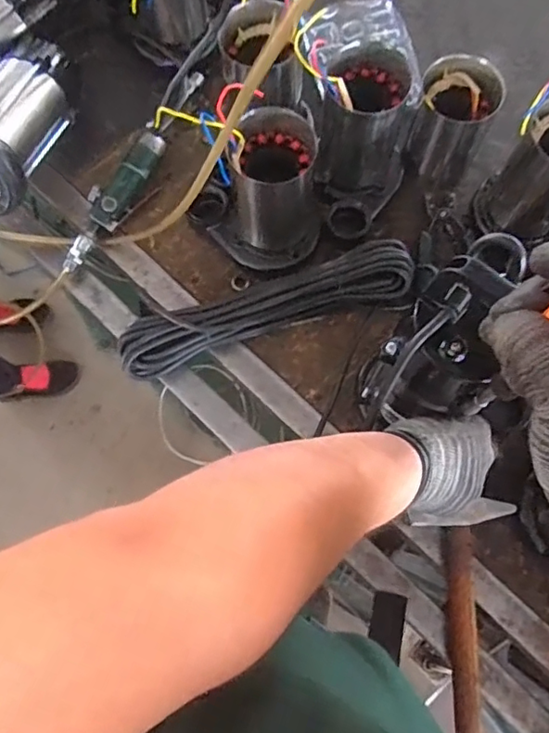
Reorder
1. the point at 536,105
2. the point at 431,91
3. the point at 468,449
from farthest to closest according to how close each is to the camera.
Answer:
the point at 431,91 > the point at 536,105 > the point at 468,449

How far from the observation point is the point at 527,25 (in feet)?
2.62

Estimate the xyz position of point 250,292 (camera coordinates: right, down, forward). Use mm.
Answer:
(-28, -88, 655)

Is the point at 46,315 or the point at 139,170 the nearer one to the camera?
the point at 139,170

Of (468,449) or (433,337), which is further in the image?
(468,449)

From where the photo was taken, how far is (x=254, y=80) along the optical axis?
14.37 inches

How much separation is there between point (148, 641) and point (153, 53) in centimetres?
80.5

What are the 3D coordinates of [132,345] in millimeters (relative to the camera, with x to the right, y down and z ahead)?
(-163, -24, 628)

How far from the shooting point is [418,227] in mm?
707

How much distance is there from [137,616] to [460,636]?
1.575ft

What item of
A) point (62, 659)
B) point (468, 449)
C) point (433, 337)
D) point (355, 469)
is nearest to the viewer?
point (62, 659)

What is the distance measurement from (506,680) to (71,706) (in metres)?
0.56

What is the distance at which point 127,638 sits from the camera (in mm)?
191

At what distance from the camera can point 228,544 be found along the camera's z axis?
235 millimetres

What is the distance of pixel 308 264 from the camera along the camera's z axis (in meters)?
0.71

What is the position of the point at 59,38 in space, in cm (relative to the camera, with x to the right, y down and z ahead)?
(-31.1, -47.5, 79.6)

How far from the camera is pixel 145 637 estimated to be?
0.638ft

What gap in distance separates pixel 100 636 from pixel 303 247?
1.826 feet

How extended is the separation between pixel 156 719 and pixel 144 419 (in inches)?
49.82

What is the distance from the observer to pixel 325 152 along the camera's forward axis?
67.4cm

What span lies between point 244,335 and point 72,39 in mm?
530

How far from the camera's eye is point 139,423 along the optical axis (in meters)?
1.44

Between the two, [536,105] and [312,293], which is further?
[312,293]
